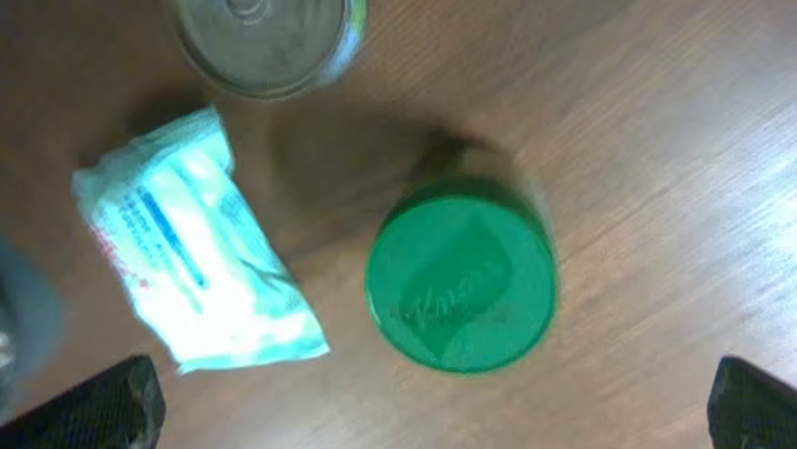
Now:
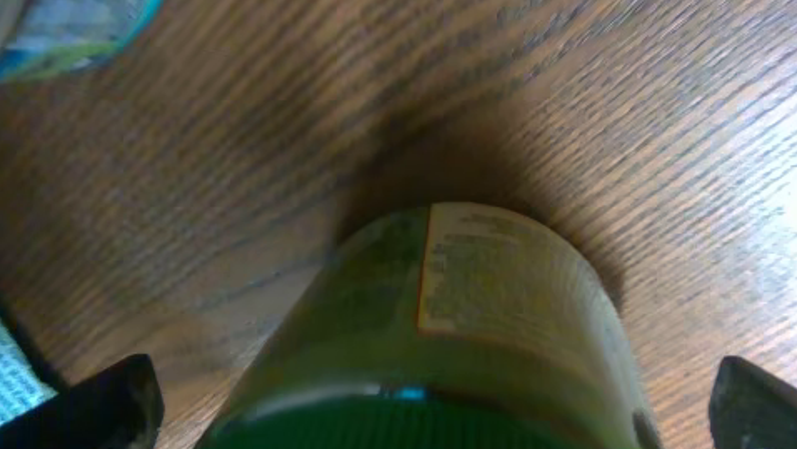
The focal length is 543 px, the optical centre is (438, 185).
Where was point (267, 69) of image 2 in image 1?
[393, 88]
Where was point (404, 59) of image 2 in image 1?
[454, 85]
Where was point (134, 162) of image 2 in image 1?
[324, 129]
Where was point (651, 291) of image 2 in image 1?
[561, 192]
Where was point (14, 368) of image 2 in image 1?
[255, 229]
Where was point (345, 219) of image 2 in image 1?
[423, 157]
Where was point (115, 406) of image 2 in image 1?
on the gripper
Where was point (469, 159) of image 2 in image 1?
[480, 129]
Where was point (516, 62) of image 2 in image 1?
[501, 88]
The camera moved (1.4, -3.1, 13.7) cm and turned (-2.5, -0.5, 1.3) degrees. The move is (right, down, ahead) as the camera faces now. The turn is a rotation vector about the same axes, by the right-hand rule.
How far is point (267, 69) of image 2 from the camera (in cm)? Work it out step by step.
In image 1: (393, 88)
Lens distortion: small
Corrected for the turn = (393, 88) rotated by (2.5, 0.5, -1.3) degrees = (395, 64)
Disparity in x = 395 - 267 = 128 px
Pixels from centre = 395 - 438 = -43 px
Depth = (focal length * move right - pixels from centre * move ahead) / disparity = (543 * 1.4 - (-43) * 13.7) / 128 = (760.2 - (-589.1)) / 128 = 1349.3 / 128 = 10.5 cm
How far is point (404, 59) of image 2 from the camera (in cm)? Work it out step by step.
In image 1: (454, 85)
Lens distortion: small
Corrected for the turn = (454, 85) rotated by (2.5, 0.5, -1.3) degrees = (456, 60)
Disparity in x = 456 - 404 = 52 px
Pixels from centre = 456 - 438 = 18 px
Depth = (focal length * move right - pixels from centre * move ahead) / disparity = (543 * 1.4 - 18 * 13.7) / 52 = (760.2 - 246.6) / 52 = 513.6 / 52 = 9.9 cm
